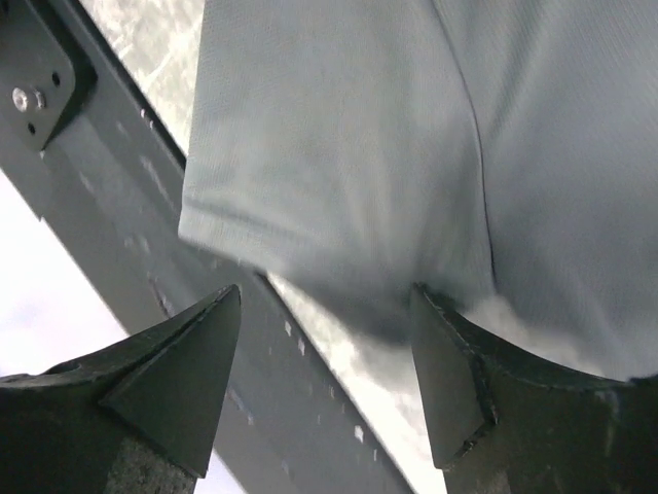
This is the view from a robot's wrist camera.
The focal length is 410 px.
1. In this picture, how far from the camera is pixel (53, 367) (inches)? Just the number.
3.0
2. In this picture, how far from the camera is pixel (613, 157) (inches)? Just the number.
4.4
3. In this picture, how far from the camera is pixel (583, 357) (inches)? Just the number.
5.4
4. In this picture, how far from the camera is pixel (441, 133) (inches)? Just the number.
5.2
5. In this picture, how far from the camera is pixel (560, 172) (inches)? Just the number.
4.7
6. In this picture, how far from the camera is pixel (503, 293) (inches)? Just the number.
5.6
